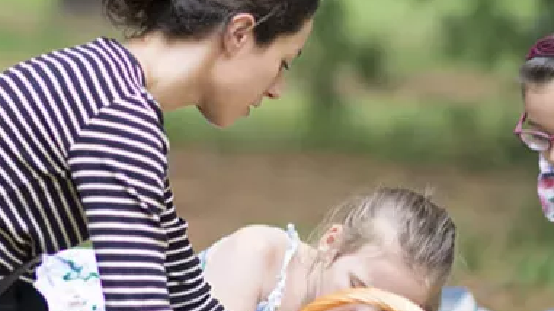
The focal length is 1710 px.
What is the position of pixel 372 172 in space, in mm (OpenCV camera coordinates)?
(517, 90, 9186)

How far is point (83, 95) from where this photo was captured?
10.4 feet

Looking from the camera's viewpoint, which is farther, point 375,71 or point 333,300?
point 375,71

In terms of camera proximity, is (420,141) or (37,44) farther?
(37,44)

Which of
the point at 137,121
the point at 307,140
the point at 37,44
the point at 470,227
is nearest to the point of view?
the point at 137,121

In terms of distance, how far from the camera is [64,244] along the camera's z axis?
3.30 m

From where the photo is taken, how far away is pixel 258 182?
8.80 m

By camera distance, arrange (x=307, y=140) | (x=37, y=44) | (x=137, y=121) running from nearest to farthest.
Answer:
1. (x=137, y=121)
2. (x=307, y=140)
3. (x=37, y=44)

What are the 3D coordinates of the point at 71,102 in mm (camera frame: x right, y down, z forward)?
(-379, -98, 3182)

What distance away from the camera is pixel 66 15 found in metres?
16.8

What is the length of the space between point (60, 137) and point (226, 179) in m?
5.72

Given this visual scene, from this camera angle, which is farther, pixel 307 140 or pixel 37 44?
pixel 37 44

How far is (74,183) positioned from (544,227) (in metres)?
4.74

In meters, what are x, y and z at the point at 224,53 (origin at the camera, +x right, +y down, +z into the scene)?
(-0.10, -0.20, 3.27)

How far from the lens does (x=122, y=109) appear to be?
123 inches

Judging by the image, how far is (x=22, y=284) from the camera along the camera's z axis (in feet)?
11.2

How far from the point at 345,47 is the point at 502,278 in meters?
2.23

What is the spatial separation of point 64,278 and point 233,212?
3285mm

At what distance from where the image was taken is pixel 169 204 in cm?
324

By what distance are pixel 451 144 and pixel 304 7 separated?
23.0 feet

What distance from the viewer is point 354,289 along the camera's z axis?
10.6 feet

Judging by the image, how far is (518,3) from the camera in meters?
10.3

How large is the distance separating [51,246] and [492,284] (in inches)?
137
